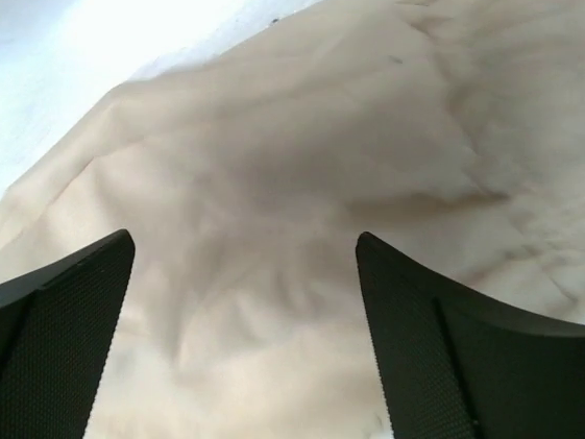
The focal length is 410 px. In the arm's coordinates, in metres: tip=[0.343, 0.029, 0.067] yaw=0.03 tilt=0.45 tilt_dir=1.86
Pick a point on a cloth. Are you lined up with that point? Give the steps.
Cloth: pixel (292, 200)
Spot straight below the gripper: (262, 180)
Offset right in the picture ≈ 0.016 m
Offset up in the picture ≈ -0.010 m
Picture right, in the arm's axes = (cos(yaw), sin(yaw)) = (cos(0.03), sin(0.03)) = (1.000, 0.030)
Picture up, in the arm's axes = (-sin(yaw), cos(yaw)) = (-0.030, 1.000)
Move = offset right × picture right + offset up × picture up = 0.016 × (1.000, 0.030) + (-0.010) × (-0.030, 1.000) = (0.016, -0.010) m
Target = tip + move = (0.343, 0.029) + (0.016, -0.010) = (0.359, 0.019) m
Length of the move = √(0.016² + (-0.010)²) = 0.019 m
Lined up (within 0.02 m)? 0.019 < 0.02, so yes
